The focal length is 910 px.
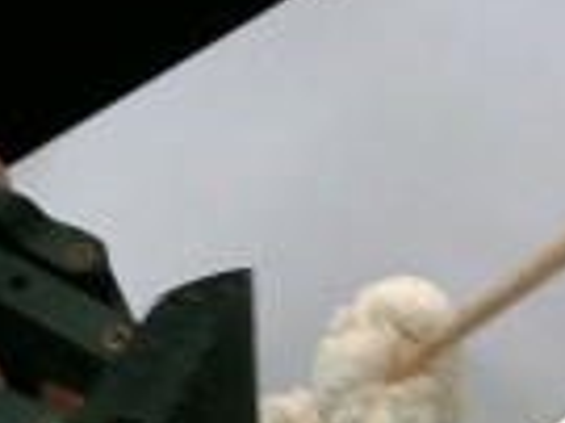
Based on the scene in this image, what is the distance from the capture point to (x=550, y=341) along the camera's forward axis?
0.785 feet

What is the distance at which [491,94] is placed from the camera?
0.34 metres

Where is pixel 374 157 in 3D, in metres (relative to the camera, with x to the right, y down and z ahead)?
(0.036, -0.021, 0.351)

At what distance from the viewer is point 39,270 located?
0.20 metres

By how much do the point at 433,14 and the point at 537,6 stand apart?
0.178ft

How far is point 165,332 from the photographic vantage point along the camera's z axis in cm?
9.0

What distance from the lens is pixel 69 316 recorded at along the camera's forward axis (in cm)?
18.8

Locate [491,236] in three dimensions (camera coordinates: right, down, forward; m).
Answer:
(0.067, 0.008, 0.284)

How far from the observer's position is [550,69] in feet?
1.11

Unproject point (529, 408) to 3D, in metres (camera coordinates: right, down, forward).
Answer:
(0.064, 0.051, 0.226)

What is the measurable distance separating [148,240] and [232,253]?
51mm

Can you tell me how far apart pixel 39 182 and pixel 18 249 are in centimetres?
29.0

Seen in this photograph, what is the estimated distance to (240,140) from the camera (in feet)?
1.35

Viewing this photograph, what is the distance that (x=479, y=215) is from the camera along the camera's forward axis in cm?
29.4

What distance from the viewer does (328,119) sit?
1.276 ft
